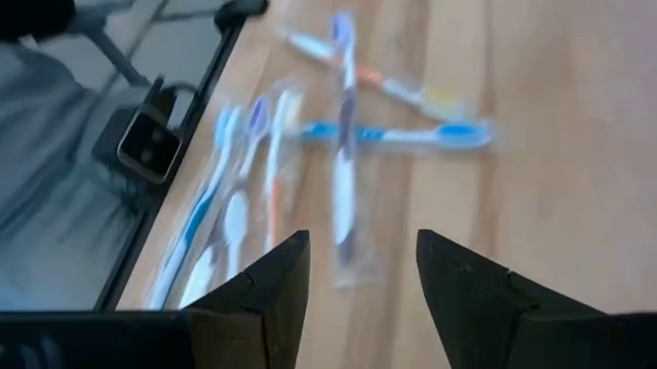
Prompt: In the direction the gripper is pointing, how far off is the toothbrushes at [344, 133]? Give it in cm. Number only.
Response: 13.7

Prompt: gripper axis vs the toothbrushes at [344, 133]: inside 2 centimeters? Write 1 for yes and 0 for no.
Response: 1

